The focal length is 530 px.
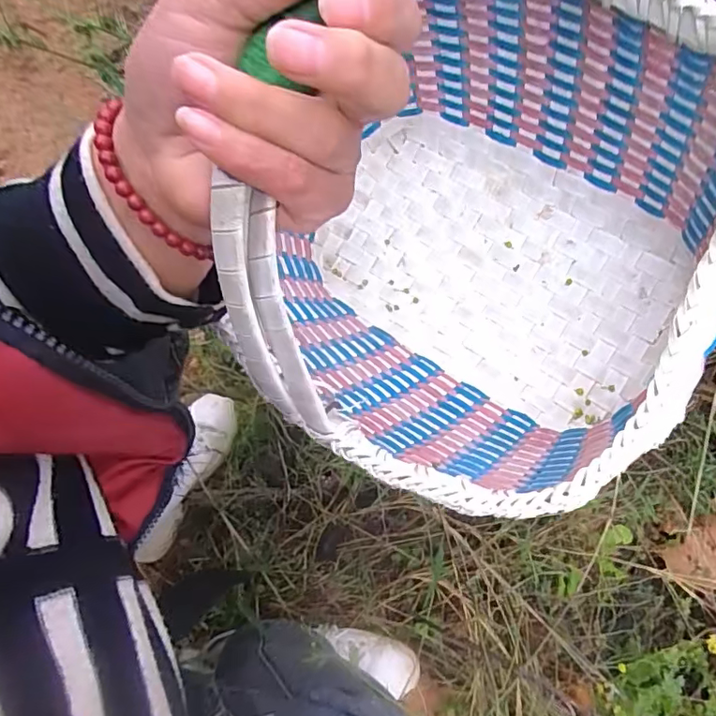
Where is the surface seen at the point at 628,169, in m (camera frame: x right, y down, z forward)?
(0.181, -0.126, 0.334)

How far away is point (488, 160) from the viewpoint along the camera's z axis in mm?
421

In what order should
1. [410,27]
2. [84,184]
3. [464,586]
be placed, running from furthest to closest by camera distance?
1. [464,586]
2. [84,184]
3. [410,27]

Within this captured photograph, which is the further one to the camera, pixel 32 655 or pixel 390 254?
pixel 390 254

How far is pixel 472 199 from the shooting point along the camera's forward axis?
0.434 m

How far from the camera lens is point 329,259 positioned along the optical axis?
0.478m

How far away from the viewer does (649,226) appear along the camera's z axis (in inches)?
13.75

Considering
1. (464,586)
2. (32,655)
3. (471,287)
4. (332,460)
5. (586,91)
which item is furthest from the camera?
(332,460)

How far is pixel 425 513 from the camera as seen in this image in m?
0.651

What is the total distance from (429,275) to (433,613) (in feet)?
1.340

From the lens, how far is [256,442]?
0.745 metres

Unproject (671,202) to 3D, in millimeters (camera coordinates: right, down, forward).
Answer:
(205, -102, 322)

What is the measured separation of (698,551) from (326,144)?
0.903 meters

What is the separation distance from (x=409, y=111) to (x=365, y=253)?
118 mm

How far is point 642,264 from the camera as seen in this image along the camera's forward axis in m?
0.363

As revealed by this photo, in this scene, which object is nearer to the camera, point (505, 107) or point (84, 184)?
point (84, 184)

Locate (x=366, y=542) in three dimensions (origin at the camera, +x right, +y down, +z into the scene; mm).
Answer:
(15, 233, 658)

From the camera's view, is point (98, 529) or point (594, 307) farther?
point (594, 307)

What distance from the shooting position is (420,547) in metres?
0.649

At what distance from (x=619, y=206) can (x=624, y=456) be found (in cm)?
22.7

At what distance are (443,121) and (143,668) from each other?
1.345 feet

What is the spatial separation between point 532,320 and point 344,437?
0.197m

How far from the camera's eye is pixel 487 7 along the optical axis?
337mm
